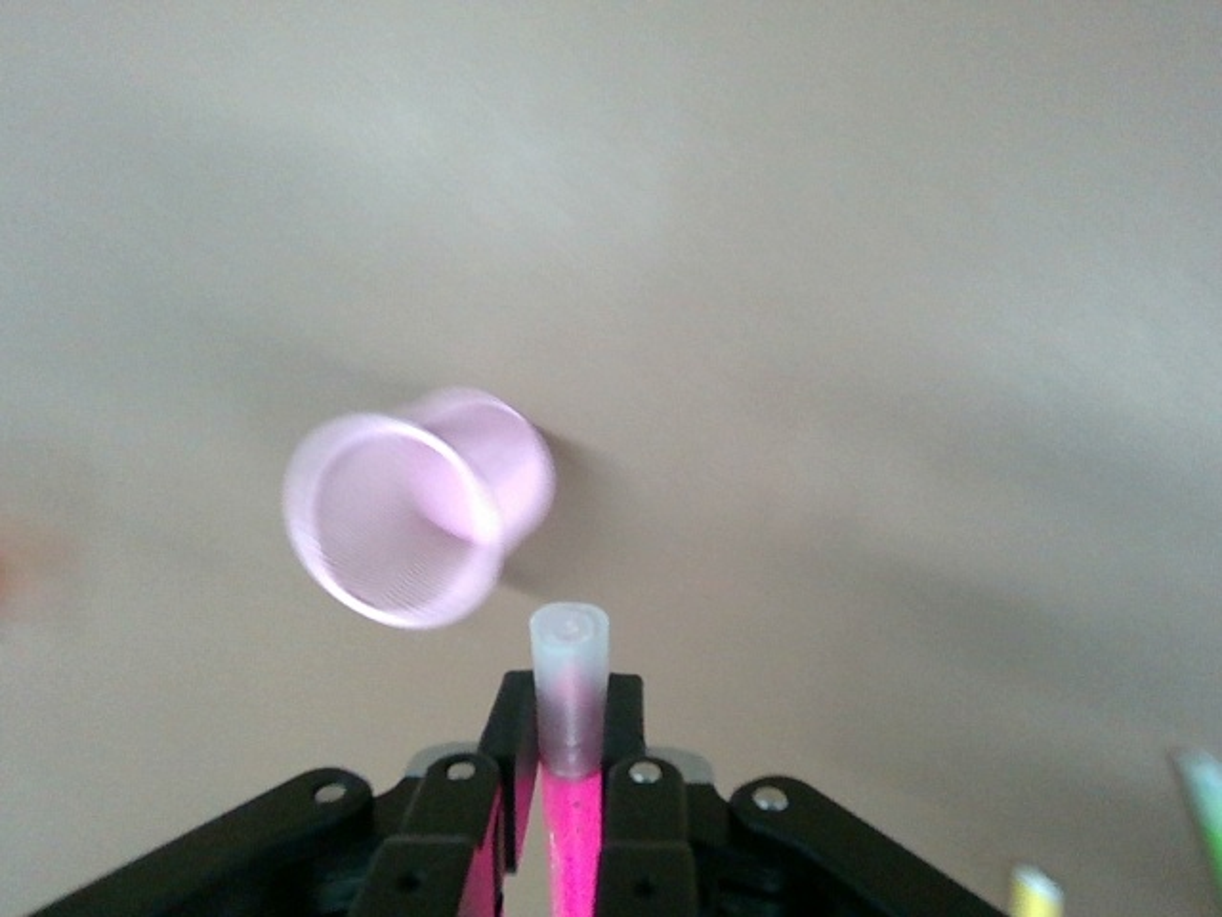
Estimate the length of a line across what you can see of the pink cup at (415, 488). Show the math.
Actual size ≈ 12.7 cm
Edge pixels: (338, 597), (484, 393)
Apparent size = √((484 - 338)² + (597 - 393)²) = 251 px
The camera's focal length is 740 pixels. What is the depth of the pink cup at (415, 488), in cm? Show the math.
Depth = focal length × actual size / apparent size = 740 × 12.7 / 251 = 37.4 cm
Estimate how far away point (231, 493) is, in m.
0.43
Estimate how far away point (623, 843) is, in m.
0.10
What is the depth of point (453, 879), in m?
0.09
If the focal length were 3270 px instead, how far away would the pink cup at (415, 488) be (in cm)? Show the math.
Depth = focal length × actual size / apparent size = 3270 × 12.7 / 251 = 165.5 cm
